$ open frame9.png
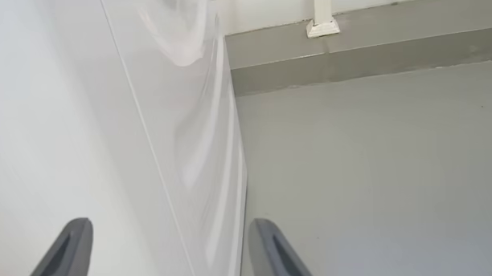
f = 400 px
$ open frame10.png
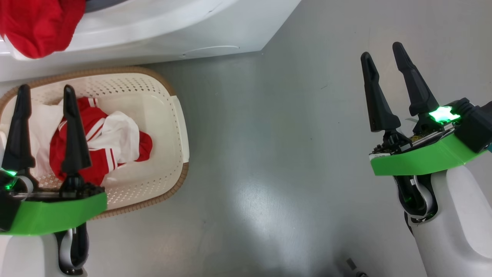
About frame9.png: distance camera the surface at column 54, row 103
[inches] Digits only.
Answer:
6
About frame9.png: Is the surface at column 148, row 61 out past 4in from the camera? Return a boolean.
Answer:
true
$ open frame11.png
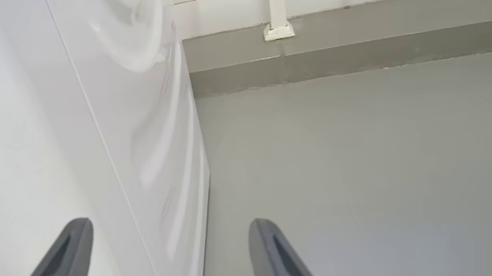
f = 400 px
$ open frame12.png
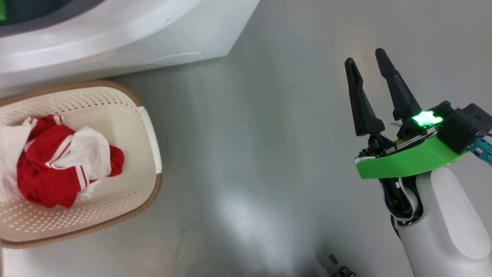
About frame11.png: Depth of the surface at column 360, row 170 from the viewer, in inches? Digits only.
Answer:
25
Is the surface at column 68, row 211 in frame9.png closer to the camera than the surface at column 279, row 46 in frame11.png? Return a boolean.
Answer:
true
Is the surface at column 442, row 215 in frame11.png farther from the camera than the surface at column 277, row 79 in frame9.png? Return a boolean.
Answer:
false
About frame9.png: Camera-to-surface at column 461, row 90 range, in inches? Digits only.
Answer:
29
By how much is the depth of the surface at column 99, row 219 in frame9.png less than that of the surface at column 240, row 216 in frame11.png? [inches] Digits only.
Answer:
16
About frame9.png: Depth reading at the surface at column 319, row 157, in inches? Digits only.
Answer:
26
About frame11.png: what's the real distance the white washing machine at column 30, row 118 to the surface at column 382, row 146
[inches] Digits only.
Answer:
23
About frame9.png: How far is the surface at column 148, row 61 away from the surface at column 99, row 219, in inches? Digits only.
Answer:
4
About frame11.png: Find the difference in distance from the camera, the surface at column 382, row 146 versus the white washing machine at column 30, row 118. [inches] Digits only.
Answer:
20
